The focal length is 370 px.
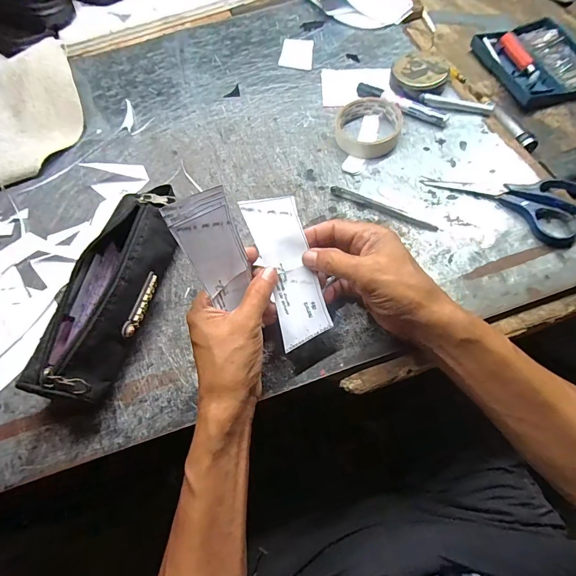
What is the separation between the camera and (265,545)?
0.49 m

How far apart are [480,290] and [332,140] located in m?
0.27

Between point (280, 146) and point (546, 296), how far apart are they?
0.35 metres

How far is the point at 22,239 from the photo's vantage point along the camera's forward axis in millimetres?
458

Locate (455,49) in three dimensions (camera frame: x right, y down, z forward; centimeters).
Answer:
(26.8, -38.1, 59.2)

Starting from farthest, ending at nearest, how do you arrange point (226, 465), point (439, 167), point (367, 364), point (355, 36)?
1. point (355, 36)
2. point (439, 167)
3. point (367, 364)
4. point (226, 465)

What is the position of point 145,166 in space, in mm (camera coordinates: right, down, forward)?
(-191, -163, 495)

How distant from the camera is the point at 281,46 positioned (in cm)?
59.0

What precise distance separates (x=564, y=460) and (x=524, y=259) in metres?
0.19

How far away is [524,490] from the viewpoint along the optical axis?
438 mm

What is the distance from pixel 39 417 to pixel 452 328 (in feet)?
1.27

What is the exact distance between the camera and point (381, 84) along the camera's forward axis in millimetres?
525

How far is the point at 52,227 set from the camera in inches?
18.25

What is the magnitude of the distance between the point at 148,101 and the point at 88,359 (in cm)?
41.4

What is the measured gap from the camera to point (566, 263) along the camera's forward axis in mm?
372

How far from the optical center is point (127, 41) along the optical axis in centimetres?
63.3

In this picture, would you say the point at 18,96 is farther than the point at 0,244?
Yes

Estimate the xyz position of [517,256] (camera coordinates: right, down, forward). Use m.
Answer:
(0.239, -0.032, 0.385)

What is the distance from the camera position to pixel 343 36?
591mm

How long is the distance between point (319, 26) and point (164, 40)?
0.853 ft

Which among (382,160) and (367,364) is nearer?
(367,364)

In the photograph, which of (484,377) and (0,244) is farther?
(0,244)

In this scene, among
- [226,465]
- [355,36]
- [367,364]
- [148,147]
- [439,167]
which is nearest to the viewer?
[226,465]
